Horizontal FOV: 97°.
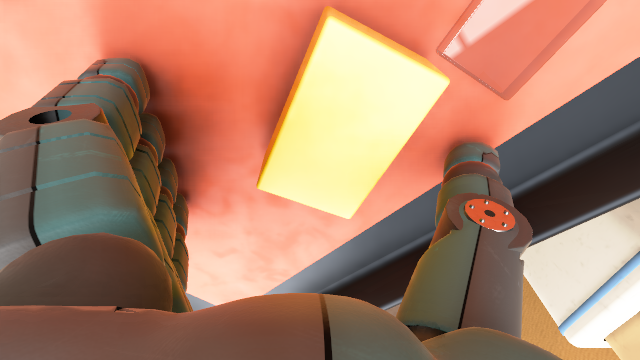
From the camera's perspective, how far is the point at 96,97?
0.096 metres

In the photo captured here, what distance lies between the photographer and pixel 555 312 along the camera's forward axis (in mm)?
538

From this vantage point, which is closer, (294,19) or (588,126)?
(294,19)

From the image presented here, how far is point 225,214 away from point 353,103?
0.438 feet

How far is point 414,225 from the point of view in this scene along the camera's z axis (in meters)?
0.231

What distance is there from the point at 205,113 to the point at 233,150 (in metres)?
0.027

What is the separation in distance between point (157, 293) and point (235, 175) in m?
0.144

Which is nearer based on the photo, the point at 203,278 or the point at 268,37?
the point at 268,37

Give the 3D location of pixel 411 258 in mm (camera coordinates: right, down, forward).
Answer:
(77, 66, 241)

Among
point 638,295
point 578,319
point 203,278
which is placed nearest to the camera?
point 203,278

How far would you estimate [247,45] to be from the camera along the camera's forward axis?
0.142 meters

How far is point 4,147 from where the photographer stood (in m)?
0.066

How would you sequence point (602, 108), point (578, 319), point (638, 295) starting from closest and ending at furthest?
point (602, 108)
point (638, 295)
point (578, 319)

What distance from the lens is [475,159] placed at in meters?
0.154

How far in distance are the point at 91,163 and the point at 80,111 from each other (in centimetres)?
3.7

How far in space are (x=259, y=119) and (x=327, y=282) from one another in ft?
0.587

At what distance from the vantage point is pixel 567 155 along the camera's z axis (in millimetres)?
192

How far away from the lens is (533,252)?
23.39 inches

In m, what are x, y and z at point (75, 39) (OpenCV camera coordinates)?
(-0.119, -0.068, 0.139)

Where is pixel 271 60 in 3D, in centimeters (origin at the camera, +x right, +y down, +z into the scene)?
(-2.5, -6.1, 14.6)

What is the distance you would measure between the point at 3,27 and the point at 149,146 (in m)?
0.088

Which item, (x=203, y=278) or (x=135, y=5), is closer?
(x=135, y=5)

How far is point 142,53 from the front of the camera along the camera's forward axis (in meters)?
0.143
